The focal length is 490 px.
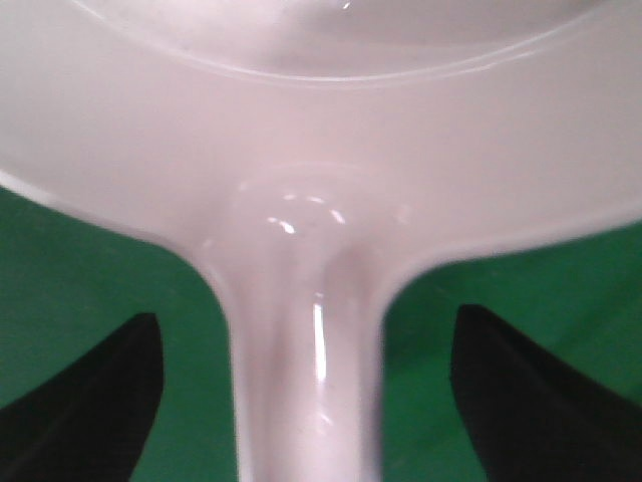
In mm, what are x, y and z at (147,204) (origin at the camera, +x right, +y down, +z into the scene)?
(-40, -4, 126)

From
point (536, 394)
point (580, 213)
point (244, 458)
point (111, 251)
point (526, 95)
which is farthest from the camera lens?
point (111, 251)

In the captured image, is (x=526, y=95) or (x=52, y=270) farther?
(x=52, y=270)

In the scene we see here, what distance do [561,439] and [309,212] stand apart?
0.07 m

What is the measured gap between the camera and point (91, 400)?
0.08 m

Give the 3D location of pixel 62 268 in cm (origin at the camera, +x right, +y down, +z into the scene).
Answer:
(-9.7, 1.9, 20.0)

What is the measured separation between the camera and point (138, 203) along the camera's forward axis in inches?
5.01

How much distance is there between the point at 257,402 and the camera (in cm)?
13.9

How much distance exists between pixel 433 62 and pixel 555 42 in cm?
2.8

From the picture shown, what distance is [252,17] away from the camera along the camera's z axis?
0.13 meters

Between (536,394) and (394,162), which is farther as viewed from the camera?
(394,162)

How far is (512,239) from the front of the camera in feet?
0.48

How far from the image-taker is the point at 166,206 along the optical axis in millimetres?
124

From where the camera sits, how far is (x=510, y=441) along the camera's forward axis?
0.09m

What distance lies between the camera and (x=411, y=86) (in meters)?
0.13

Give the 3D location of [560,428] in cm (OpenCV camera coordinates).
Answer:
(3.8, 3.1, 7.4)

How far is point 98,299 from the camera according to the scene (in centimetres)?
20.6

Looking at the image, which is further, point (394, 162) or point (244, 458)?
point (244, 458)

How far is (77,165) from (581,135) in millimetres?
121

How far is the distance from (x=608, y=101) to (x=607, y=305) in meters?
0.08

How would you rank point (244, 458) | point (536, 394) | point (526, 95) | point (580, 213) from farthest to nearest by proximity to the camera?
1. point (244, 458)
2. point (580, 213)
3. point (526, 95)
4. point (536, 394)

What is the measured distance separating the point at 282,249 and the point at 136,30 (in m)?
0.07
